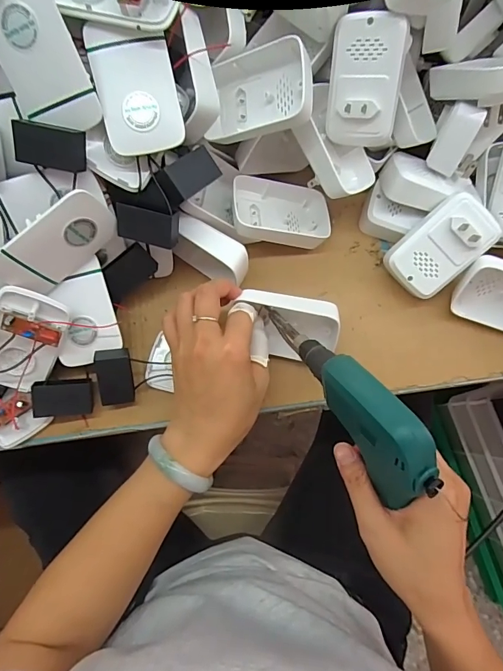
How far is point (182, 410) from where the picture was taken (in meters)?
0.32

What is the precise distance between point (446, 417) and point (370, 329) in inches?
30.14

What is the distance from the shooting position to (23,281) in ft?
1.08

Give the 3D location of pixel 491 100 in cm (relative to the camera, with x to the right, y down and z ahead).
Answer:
(20.1, -19.7, 34.4)

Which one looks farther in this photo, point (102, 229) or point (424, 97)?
point (424, 97)

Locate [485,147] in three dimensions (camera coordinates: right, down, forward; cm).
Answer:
(21.7, -17.4, 37.9)

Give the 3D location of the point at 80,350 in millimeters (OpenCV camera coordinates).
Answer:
(-151, 13, 363)

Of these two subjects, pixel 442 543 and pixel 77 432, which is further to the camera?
pixel 77 432

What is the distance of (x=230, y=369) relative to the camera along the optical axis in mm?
301

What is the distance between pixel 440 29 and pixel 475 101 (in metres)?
0.07

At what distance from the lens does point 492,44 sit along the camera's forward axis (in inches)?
15.16

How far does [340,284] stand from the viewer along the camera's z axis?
405mm

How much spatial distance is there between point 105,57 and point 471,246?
331 mm

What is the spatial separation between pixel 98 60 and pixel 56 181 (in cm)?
9.4

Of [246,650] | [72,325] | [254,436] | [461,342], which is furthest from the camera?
[254,436]

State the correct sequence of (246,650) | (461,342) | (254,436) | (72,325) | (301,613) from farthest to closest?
1. (254,436)
2. (461,342)
3. (72,325)
4. (301,613)
5. (246,650)

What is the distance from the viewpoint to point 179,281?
0.41m

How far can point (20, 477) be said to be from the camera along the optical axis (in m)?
0.52

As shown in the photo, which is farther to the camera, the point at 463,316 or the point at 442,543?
the point at 463,316

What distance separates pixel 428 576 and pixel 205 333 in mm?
223

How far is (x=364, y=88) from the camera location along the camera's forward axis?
0.33 m

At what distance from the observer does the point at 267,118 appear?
0.34 m

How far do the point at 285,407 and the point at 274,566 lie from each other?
0.586ft
